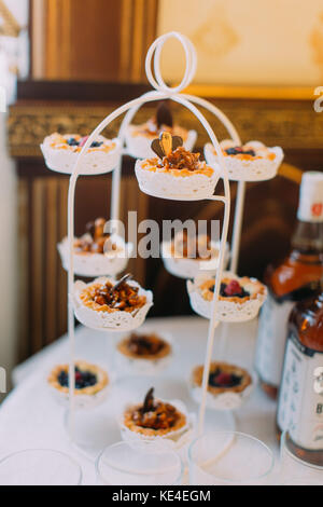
[INFO] object length the white scalloped dessert cup near (176, 183): 2.9 inches
[INFO] viewer distance to the white scalloped dessert cup near (176, 183): 32.2 inches
